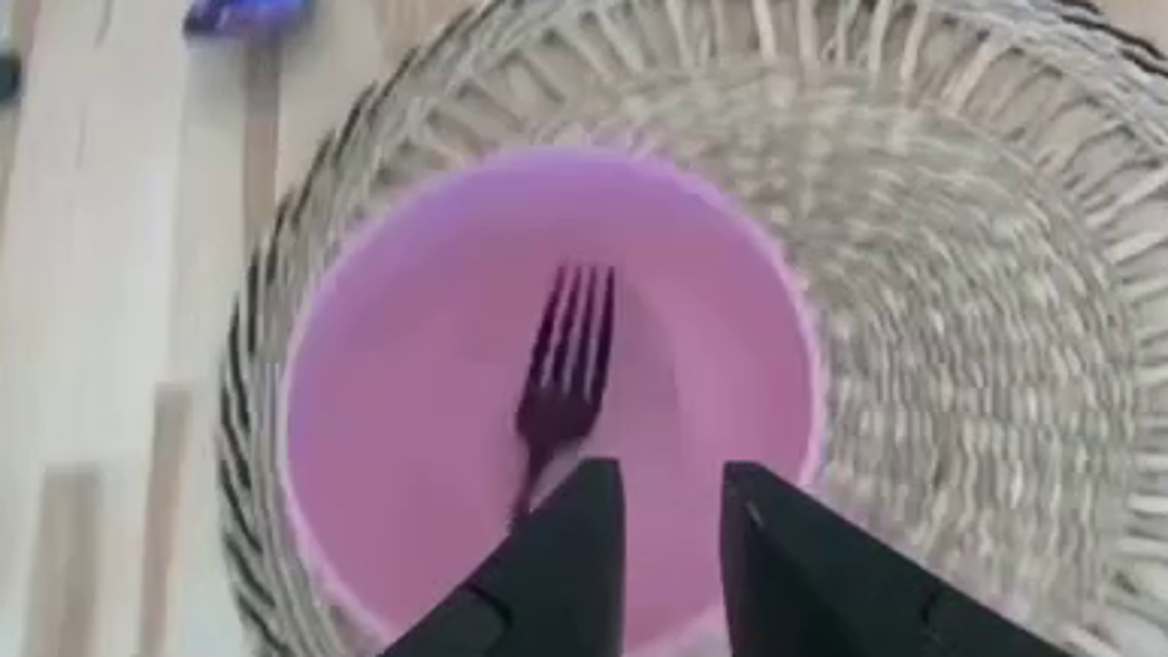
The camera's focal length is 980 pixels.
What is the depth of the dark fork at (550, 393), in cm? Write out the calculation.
Physical span ≈ 2.5 cm
Edge pixels: (525, 387), (599, 405)
Apparent span = √((599 - 525)² + (405 - 387)²) = 76 px
Depth = focal length × physical span / apparent span = 980 × 2.5 / 76 = 32.2 cm
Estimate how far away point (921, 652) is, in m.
0.064
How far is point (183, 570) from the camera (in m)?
0.346
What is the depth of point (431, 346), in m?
0.320
